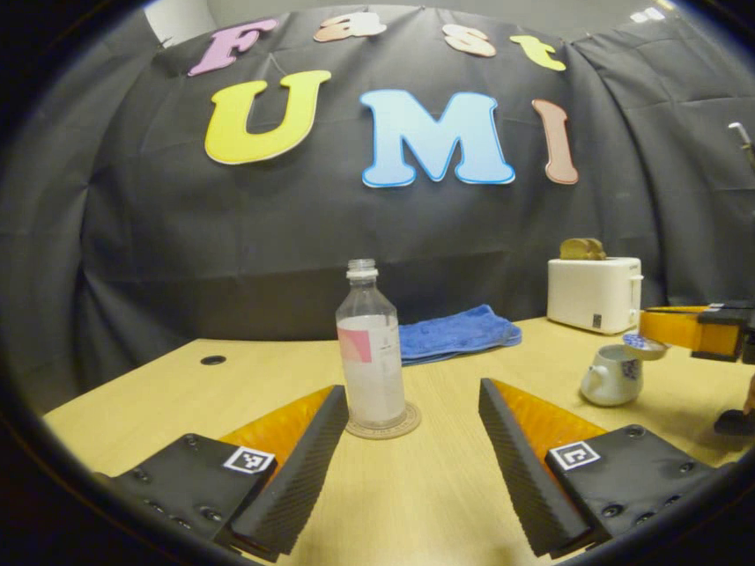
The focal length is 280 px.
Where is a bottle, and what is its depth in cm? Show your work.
Location: (366, 313)
Edges: (340, 347), (399, 340)
Size in pixels = √((399 − 340)² + (347 − 340)²) = 59 px
Physical size ≈ 6.0 cm
Depth = focal length × physical size / size in pixels = 280 × 6.0 / 59 = 28.5 cm
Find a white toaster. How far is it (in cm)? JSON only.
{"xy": [594, 284], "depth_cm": 48.7}
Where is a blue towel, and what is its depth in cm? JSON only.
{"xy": [464, 333], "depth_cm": 53.3}
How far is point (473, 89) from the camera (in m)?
0.634
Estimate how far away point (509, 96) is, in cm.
65.0
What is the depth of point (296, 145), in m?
0.586
